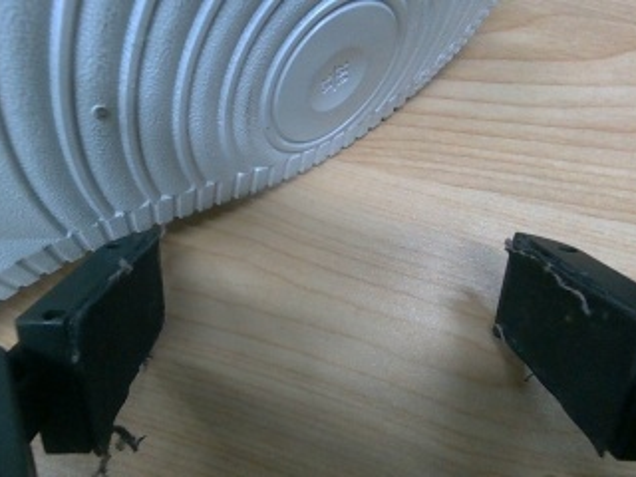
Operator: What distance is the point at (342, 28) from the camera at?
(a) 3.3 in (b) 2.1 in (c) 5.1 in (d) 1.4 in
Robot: (a)
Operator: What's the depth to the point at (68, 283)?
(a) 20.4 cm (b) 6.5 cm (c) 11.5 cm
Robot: (b)
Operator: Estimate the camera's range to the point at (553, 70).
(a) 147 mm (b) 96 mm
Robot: (a)
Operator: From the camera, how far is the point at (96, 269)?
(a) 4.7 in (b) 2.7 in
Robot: (b)
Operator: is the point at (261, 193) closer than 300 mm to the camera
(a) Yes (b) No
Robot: (a)
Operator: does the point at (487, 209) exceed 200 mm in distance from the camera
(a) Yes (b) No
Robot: (b)
